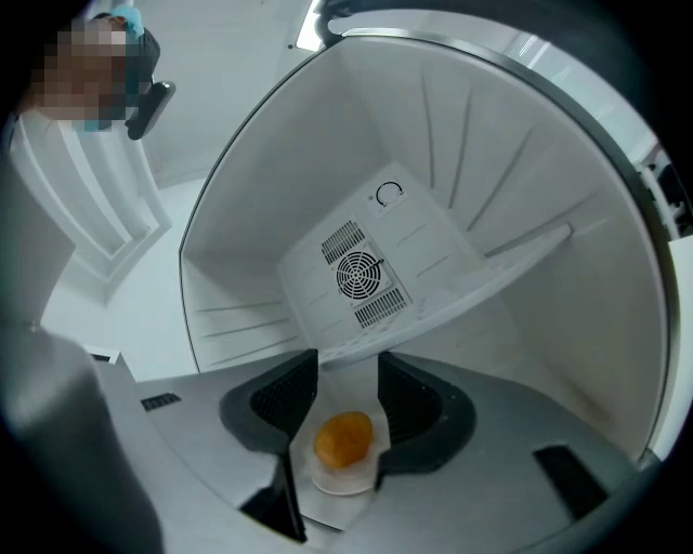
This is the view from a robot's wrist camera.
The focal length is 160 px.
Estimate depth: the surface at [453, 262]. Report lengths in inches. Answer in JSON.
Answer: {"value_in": 8.1}
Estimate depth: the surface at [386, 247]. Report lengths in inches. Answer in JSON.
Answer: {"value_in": 10.0}
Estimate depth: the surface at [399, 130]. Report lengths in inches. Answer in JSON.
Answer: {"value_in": 6.0}
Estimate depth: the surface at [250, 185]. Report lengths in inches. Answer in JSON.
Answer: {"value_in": 7.0}
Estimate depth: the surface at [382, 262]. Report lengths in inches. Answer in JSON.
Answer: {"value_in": 10.0}
